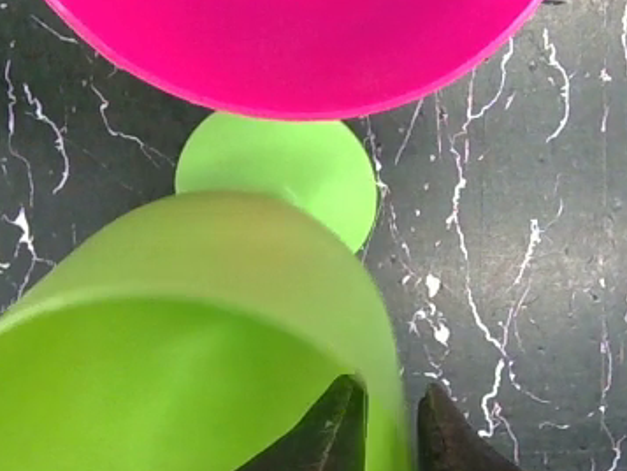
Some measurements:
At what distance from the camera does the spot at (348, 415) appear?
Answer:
Approximately 113 mm.
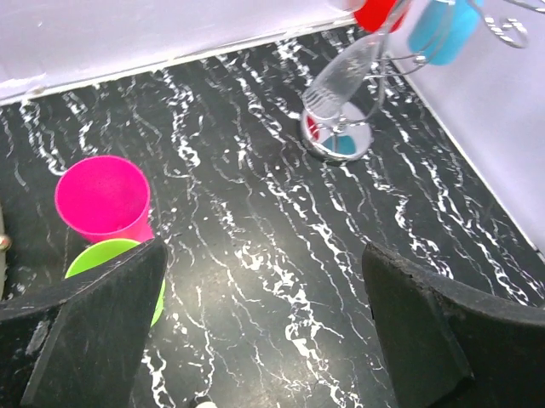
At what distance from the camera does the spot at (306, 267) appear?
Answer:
Approximately 521 mm.
